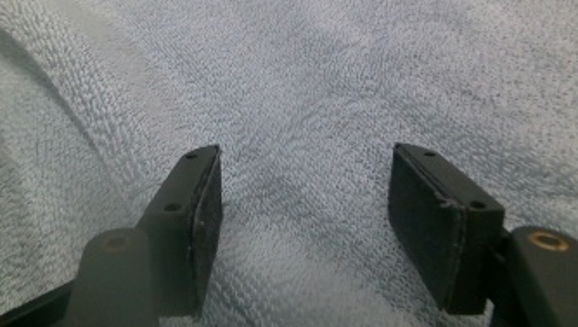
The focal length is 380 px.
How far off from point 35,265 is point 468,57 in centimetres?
15.2

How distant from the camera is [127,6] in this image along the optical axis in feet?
0.587

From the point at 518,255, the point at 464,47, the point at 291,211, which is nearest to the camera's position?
the point at 518,255

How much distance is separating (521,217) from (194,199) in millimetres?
82

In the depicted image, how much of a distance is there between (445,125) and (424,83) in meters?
0.020

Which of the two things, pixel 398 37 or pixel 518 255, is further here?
pixel 398 37

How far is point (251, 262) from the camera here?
95mm

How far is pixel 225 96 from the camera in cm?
14.6

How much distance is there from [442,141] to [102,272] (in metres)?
0.099

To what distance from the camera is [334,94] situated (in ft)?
0.450

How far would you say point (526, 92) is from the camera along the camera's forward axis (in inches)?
4.78

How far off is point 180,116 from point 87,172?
0.121 ft

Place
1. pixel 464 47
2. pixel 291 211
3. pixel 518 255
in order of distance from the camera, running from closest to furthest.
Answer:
pixel 518 255 → pixel 291 211 → pixel 464 47

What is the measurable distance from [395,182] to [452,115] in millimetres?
38

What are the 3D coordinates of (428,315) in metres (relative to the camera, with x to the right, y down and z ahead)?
(0.033, 0.036, 0.091)

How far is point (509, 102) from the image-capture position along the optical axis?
0.391ft

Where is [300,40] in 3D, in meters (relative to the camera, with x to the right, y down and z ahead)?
(0.005, -0.053, 0.160)

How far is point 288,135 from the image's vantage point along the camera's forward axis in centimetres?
12.8

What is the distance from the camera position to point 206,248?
82 millimetres

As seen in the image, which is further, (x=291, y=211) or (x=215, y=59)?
(x=215, y=59)

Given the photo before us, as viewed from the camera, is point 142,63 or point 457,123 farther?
point 142,63

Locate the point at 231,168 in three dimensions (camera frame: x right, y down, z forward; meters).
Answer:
(-0.019, 0.002, 0.122)

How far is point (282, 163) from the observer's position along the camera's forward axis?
11.9 cm
